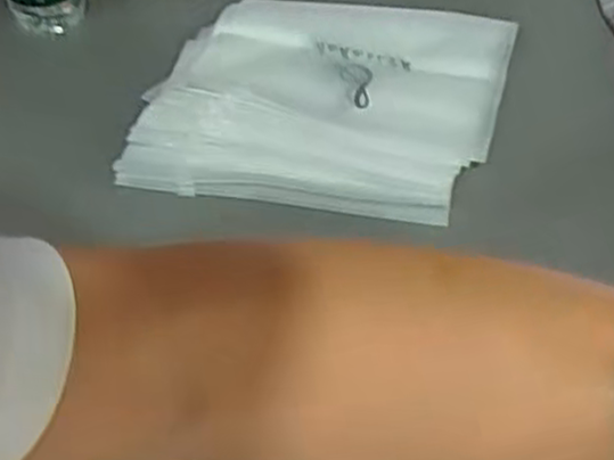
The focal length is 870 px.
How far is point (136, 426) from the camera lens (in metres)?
0.256

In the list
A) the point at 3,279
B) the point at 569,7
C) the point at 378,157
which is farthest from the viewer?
the point at 569,7

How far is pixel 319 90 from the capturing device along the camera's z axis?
2.121 feet

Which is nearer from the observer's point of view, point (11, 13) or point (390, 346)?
point (390, 346)

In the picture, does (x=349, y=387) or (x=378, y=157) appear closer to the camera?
(x=349, y=387)

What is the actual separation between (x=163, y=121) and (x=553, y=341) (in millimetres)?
435

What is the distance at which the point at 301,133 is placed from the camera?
0.608m

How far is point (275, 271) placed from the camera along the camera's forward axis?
0.262m

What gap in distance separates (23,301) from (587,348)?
159 mm

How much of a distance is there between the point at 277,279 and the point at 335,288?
0.062ft

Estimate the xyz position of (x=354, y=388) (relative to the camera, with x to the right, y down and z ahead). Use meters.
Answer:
(0.014, 0.046, 0.253)

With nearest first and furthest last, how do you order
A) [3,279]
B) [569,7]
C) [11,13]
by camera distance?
[3,279]
[11,13]
[569,7]

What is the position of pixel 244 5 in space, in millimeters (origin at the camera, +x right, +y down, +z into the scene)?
(-51, -186, 723)

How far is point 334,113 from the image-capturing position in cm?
62.4

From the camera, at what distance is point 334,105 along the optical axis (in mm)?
638

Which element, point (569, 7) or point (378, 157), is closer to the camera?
point (378, 157)

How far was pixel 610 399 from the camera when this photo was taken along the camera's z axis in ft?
0.816

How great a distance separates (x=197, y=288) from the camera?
0.849 ft

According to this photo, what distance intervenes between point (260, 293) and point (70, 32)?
574 millimetres

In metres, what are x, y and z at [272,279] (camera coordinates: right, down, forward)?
(-0.010, 0.015, 0.260)

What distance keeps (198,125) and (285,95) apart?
67 millimetres

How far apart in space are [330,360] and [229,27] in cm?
50.4

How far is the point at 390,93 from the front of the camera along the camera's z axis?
664mm
